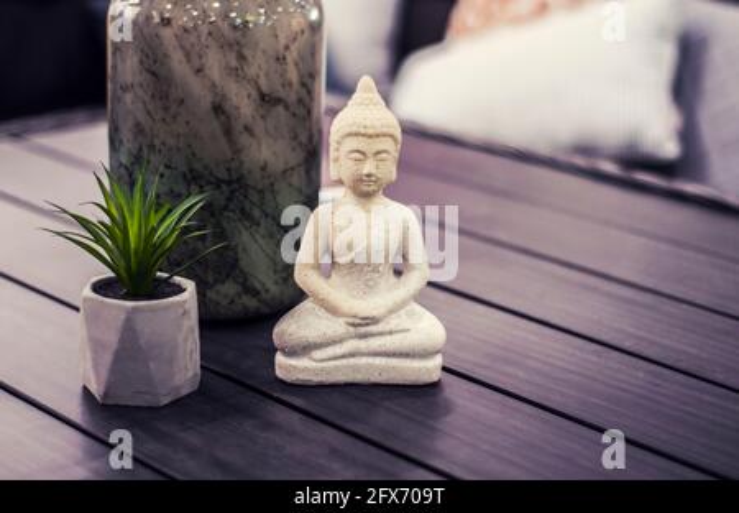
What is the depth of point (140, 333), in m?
1.070
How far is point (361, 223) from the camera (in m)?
1.104
